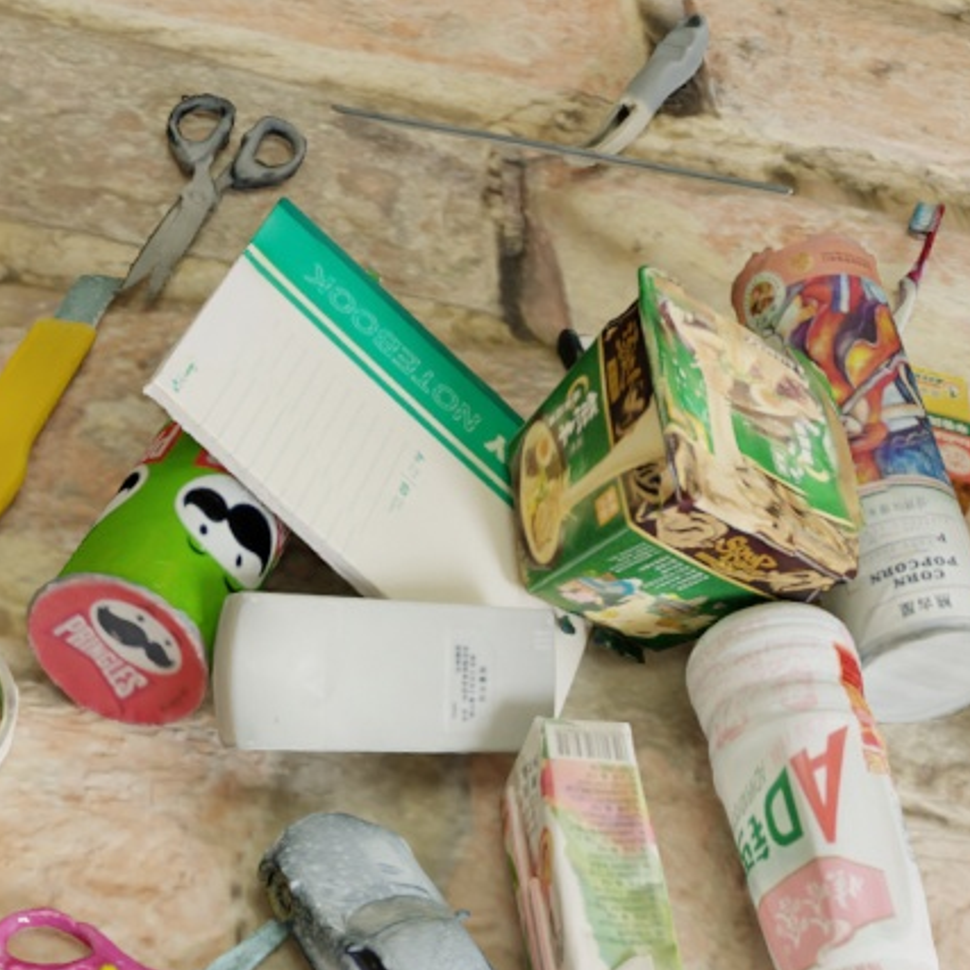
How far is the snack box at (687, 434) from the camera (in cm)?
84.3
